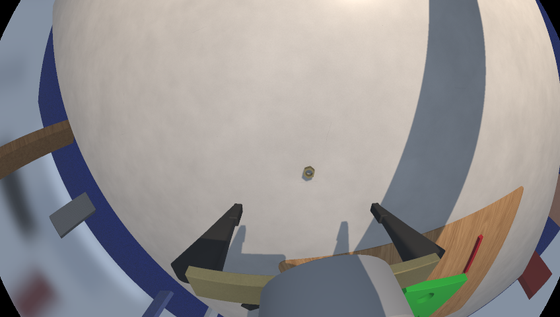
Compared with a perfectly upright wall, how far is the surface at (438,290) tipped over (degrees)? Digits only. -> 90
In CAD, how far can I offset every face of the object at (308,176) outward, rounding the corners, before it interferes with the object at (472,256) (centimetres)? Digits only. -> 29.9
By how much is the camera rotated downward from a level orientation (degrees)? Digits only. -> 67
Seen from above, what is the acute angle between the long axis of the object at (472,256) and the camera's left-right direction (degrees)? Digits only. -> 71
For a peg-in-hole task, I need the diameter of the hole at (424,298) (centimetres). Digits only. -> 3.8
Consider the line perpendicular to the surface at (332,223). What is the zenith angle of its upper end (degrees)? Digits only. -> 0
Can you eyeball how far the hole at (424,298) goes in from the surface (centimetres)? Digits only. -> 1.0
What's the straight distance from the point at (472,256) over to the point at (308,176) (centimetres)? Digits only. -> 33.3
